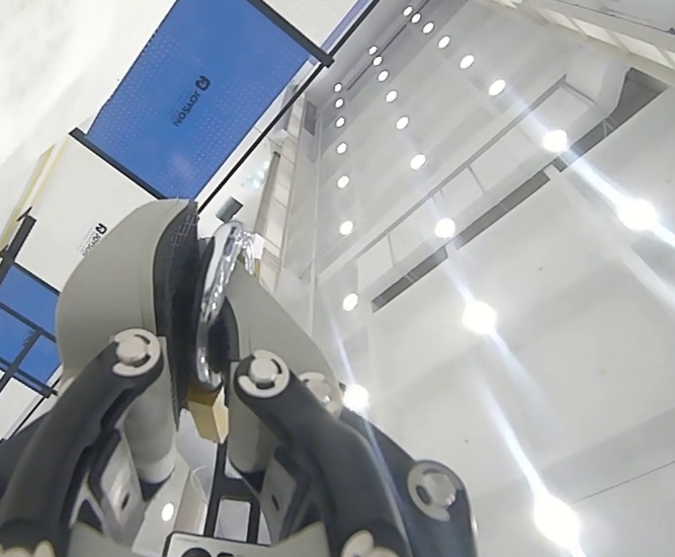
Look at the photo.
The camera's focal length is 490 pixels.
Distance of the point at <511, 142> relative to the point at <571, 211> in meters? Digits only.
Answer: 1.94
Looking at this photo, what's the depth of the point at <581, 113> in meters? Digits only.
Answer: 10.21
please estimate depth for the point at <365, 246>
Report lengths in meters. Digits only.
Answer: 11.65
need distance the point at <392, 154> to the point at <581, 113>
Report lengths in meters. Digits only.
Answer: 3.75
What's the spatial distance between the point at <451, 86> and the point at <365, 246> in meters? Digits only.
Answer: 4.16
